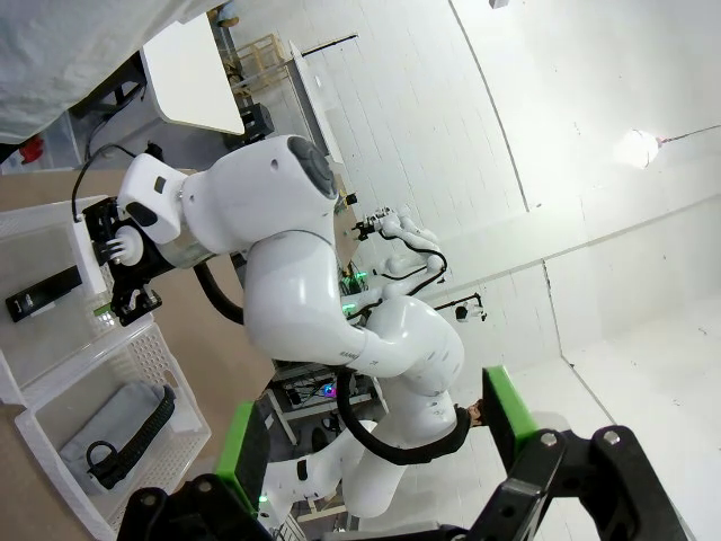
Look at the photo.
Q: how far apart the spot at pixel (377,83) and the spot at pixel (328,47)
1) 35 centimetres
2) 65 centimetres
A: 2
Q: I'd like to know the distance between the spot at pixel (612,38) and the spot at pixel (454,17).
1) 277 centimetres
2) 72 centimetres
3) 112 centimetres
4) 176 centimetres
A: 4
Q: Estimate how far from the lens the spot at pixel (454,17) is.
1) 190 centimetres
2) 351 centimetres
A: 2
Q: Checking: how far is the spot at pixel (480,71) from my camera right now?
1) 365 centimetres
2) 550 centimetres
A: 1
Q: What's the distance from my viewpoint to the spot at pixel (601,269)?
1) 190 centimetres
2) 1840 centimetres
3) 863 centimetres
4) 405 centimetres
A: 4
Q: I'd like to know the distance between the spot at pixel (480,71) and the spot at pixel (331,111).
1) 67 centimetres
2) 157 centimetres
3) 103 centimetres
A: 2
